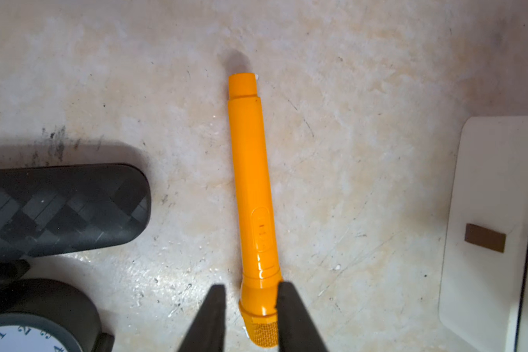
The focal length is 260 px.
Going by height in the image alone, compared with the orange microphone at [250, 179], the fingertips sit lower.
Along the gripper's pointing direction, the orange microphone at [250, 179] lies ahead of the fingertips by 13.3 centimetres.
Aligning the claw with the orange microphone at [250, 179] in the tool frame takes 0.1 centimetres to the right and 4.0 centimetres down.
